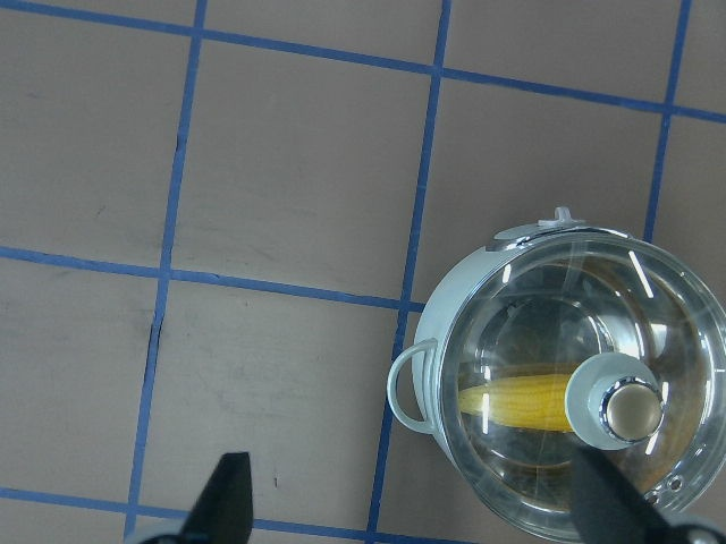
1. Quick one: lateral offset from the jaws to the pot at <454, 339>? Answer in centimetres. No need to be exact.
Looks like 5 centimetres to the right.
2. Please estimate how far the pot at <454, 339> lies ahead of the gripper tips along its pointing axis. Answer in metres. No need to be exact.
Close to 0.24 metres.
